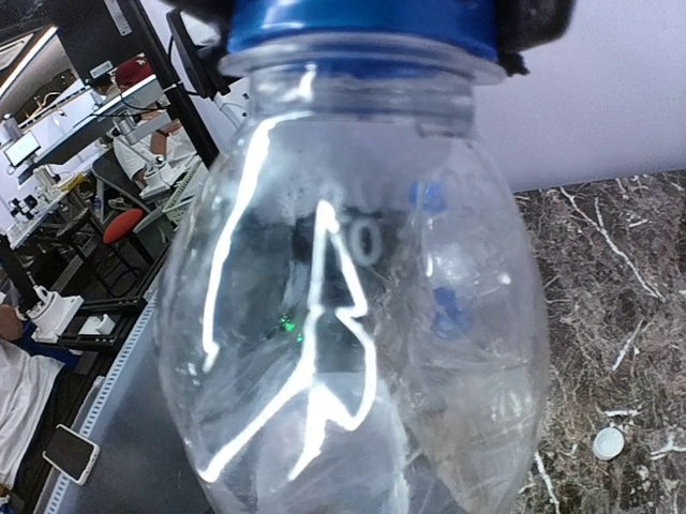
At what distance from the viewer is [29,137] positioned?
2.26 metres

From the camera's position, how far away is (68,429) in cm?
51.3

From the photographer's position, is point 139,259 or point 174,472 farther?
point 139,259

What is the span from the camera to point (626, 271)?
391 mm

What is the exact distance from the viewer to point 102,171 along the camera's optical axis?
1.43m

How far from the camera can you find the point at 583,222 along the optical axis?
0.49m

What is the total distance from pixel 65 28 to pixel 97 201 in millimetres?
2868

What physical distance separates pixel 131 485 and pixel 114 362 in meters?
0.72

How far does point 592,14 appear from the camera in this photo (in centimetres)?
39.1

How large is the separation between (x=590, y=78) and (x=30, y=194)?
3516 mm

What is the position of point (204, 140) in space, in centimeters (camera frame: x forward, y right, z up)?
(67.3, -25.5, 23.2)

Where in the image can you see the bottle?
[354,321]

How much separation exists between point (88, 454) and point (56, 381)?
0.42m

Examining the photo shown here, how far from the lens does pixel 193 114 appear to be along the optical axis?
63.8 cm

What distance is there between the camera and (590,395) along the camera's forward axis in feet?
1.01

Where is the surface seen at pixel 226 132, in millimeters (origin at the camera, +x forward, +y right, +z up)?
(663, -205, 243)

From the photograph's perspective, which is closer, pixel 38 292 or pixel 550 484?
pixel 550 484

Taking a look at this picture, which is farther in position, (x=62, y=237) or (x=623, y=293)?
(x=62, y=237)
